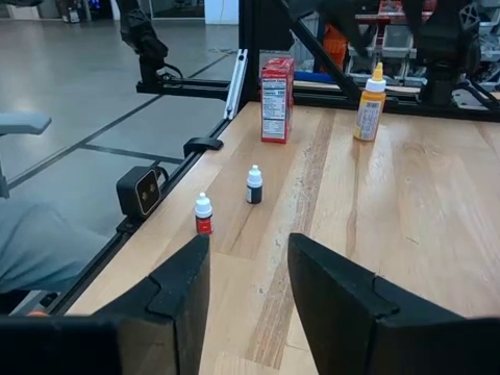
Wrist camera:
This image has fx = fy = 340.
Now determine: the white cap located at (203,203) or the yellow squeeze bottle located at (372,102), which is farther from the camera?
the yellow squeeze bottle
